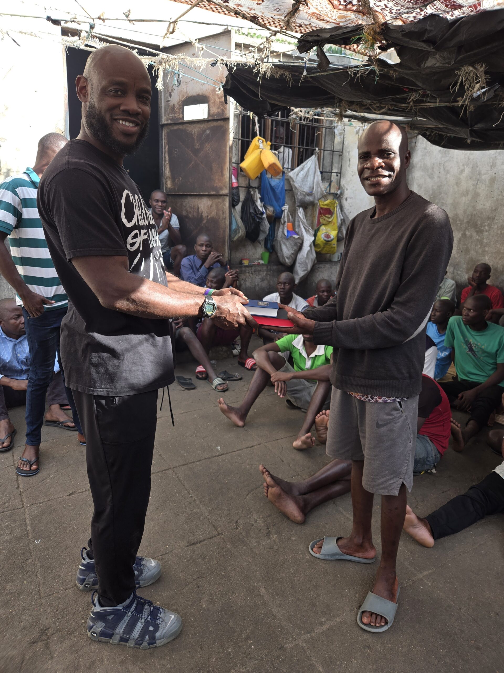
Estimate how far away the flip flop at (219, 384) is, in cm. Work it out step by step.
Edge pixels: (208, 382), (227, 382)
Physical size ≈ 19.0 cm
Size in the image = 227 - 208 = 19 px
Focal length ≈ 450 px
Distance from the camera = focal length · physical size / size in the image = 450 · 19.0 / 19 = 450.0 cm
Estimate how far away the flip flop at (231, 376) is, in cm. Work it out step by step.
Edge pixels: (219, 373), (241, 379)
Physical size ≈ 25.5 cm
Size in the image = √((241 - 219)² + (379 - 373)²) = 23 px
Distance from the camera = focal length · physical size / size in the image = 450 · 25.5 / 23 = 498.9 cm
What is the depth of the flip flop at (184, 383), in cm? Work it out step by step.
Edge pixels: (175, 380), (195, 386)
Physical size ≈ 21.6 cm
Size in the image = √((195 - 175)² + (386 - 380)²) = 21 px
Distance from the camera = focal length · physical size / size in the image = 450 · 21.6 / 21 = 462.9 cm
